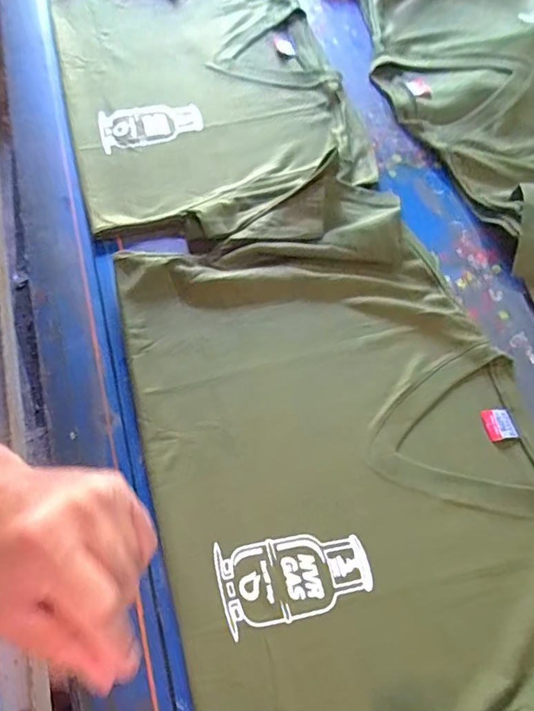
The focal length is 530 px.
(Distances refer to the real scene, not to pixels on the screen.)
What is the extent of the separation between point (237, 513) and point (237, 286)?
9.49 inches

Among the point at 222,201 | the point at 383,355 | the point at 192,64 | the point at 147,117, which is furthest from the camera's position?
the point at 192,64

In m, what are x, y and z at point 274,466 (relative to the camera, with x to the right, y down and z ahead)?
(0.001, 0.107, 0.486)

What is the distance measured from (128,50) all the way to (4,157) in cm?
24.9

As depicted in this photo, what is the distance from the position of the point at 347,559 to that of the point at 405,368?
0.651ft

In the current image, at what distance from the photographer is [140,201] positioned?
620 millimetres

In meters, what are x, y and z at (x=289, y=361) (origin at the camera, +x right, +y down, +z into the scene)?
(0.015, 0.011, 0.547)

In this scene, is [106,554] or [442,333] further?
[442,333]

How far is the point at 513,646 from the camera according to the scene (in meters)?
0.430

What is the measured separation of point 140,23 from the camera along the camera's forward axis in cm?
77.3

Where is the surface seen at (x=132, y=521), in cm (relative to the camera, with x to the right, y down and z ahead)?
(-8.1, 9.8, 28.8)

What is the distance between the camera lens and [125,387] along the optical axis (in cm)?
50.9

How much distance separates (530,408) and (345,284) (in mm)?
213

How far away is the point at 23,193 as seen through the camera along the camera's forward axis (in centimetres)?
62.7

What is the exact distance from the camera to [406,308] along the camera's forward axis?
22.83 inches

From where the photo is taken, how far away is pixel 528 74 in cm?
74.1

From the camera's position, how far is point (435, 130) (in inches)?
27.63

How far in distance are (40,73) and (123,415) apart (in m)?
0.520

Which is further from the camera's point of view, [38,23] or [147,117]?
[38,23]

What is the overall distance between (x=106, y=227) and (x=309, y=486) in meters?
0.365

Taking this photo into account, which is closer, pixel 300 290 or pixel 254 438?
pixel 254 438

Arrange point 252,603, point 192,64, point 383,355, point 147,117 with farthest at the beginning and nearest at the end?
point 192,64 > point 147,117 > point 383,355 > point 252,603

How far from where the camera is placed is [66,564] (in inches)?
9.03
